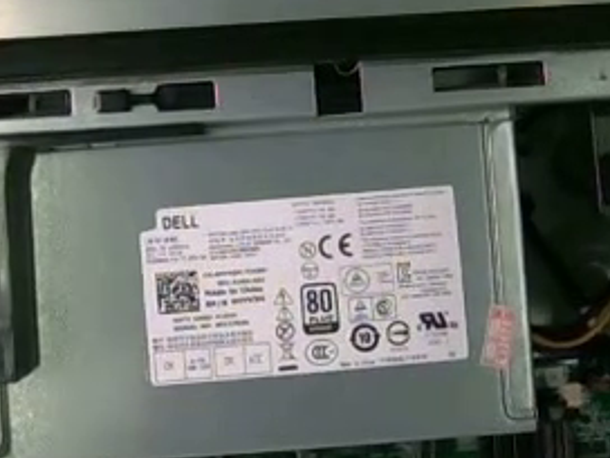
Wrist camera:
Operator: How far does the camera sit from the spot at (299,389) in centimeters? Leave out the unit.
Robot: 22
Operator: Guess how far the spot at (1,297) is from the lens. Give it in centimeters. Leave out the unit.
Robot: 20
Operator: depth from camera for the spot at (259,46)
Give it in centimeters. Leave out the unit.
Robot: 21
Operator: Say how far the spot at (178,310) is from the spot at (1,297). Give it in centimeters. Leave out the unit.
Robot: 4
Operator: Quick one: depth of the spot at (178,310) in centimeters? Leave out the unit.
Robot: 21
